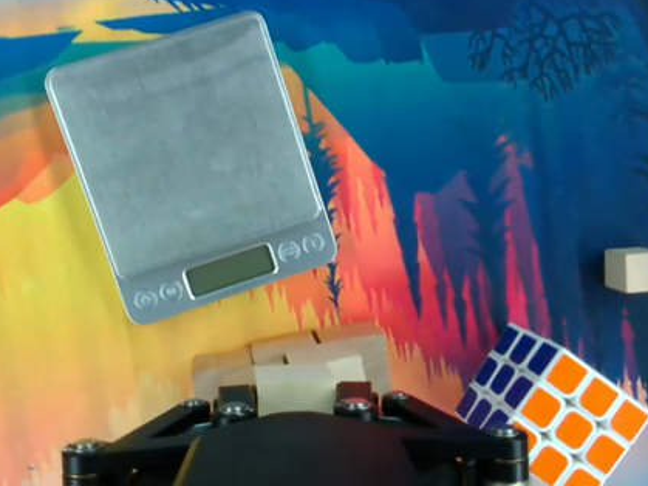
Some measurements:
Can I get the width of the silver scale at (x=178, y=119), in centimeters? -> That'd be about 10.4 centimeters.
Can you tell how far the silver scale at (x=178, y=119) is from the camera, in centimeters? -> About 32.7 centimeters.
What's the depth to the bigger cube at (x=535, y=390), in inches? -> Depth: 12.3 inches.
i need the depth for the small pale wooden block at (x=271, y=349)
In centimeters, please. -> Estimated at 33.5 centimeters.
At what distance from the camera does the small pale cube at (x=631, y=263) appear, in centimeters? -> That's 34.9 centimeters.
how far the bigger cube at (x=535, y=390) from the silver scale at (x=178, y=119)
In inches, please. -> roughly 8.0 inches
